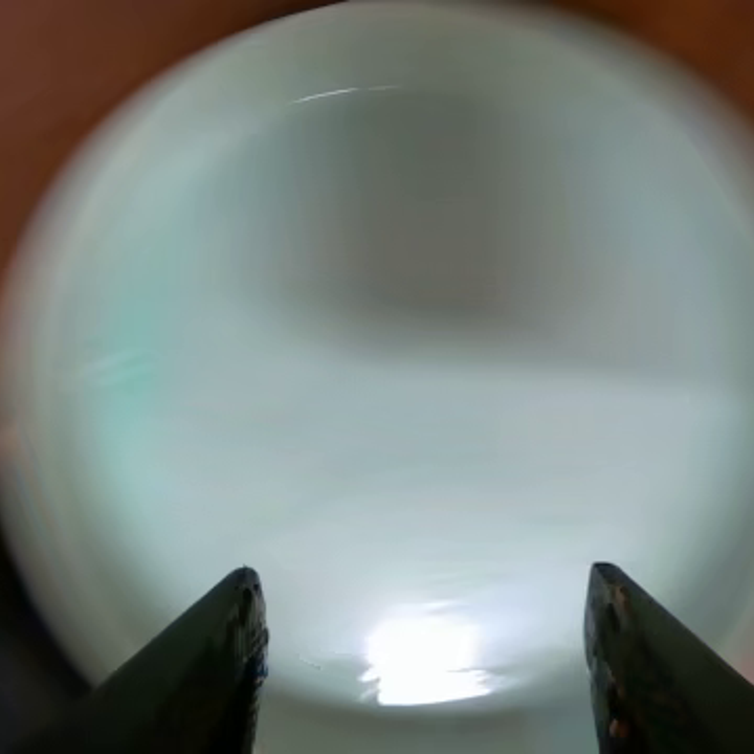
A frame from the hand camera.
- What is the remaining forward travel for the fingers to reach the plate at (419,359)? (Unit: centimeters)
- 8.8 cm
